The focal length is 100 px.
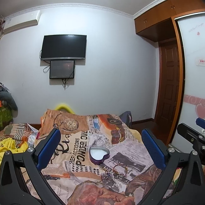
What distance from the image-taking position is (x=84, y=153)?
0.426m

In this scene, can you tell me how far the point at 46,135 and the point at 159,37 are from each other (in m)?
2.610

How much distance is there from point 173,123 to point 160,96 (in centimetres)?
111.7

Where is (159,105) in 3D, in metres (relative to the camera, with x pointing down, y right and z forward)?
(0.080, 1.379, 2.053)

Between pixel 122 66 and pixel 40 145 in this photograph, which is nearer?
pixel 40 145

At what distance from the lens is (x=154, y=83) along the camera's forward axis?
2.097m

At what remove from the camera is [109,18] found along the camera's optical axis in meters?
1.426

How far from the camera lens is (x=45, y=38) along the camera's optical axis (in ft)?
3.676

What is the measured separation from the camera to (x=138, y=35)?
169.4cm

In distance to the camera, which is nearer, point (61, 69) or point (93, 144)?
point (93, 144)

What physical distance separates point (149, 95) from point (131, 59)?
942mm

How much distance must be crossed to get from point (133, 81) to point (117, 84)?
0.368 metres

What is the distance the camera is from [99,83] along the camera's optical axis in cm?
166.3

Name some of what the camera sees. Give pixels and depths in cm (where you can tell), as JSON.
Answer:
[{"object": "TV", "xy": [63, 47], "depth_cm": 127.1}, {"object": "newspaper-print blanket", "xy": [75, 142], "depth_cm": 51.1}, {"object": "wardrobe door", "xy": [202, 79]}, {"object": "purple heart-shaped tin", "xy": [99, 155], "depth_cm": 42.0}]

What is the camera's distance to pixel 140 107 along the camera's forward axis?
2.092 metres

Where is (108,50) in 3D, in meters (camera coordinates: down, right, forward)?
(-0.942, 0.115, 1.581)

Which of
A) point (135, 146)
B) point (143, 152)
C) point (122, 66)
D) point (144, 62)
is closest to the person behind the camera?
point (143, 152)

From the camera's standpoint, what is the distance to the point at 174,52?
4.771ft
